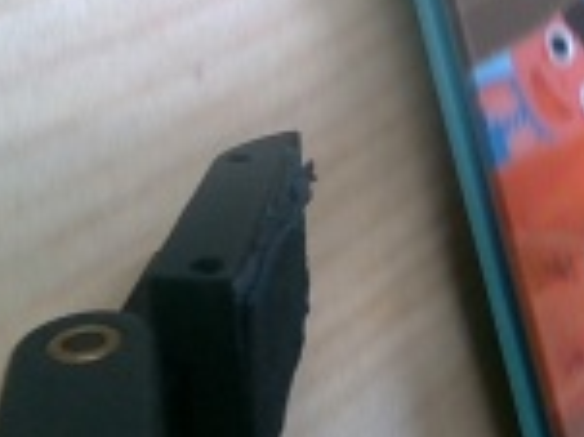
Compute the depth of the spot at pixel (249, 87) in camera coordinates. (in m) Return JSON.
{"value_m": 0.122}
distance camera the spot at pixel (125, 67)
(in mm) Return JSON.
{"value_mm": 116}
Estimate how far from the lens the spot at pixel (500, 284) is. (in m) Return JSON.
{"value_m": 0.109}
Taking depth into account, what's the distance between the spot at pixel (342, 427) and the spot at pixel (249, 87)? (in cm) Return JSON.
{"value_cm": 5.1}
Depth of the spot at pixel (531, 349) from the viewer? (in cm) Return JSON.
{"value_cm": 10.8}
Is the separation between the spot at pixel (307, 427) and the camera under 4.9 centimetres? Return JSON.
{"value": false}
